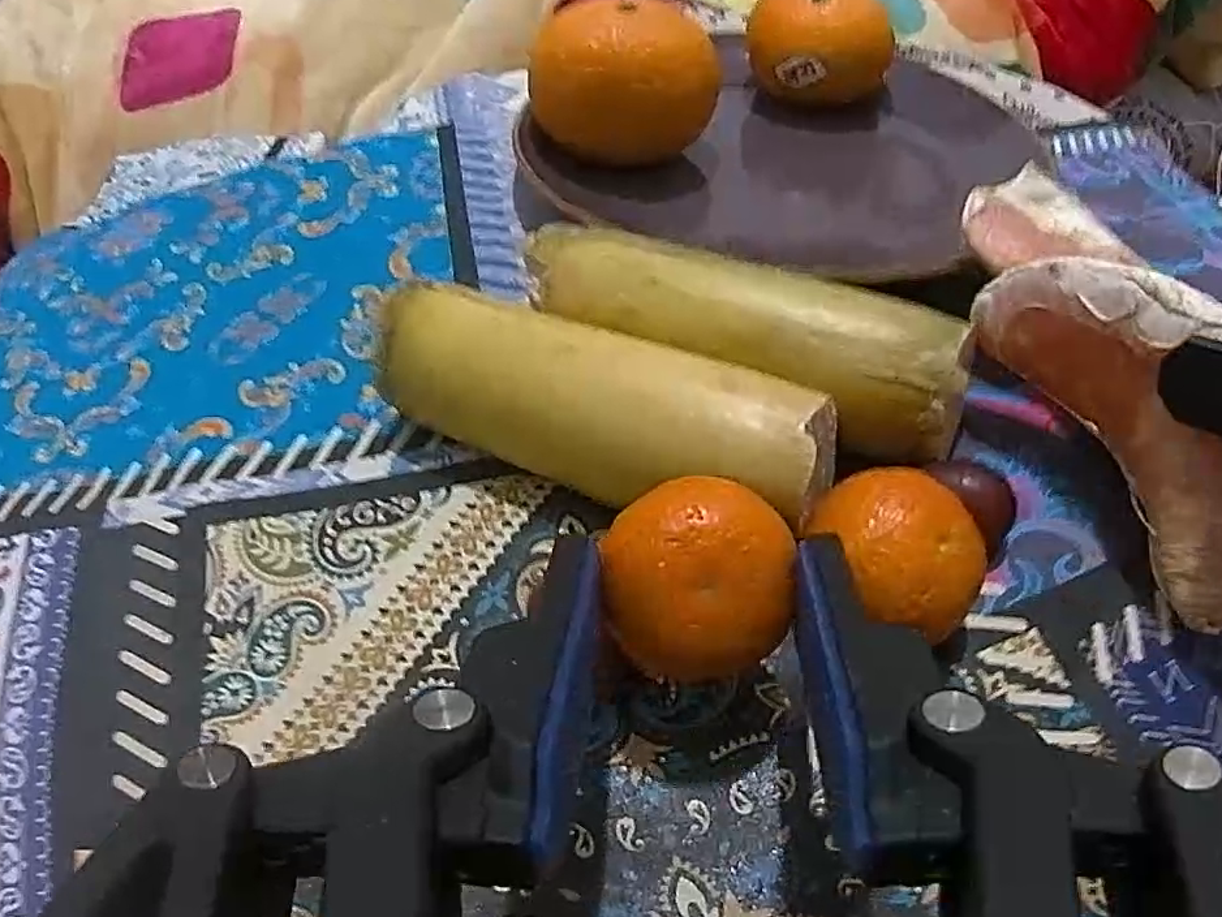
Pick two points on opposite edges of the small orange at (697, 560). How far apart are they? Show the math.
Physical size ≈ 3.3 cm
Opposite edges: (697, 477), (697, 680)
Size in the image = 680 - 477 = 203 px
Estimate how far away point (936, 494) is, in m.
0.15
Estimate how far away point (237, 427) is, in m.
0.19
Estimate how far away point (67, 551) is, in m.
0.15
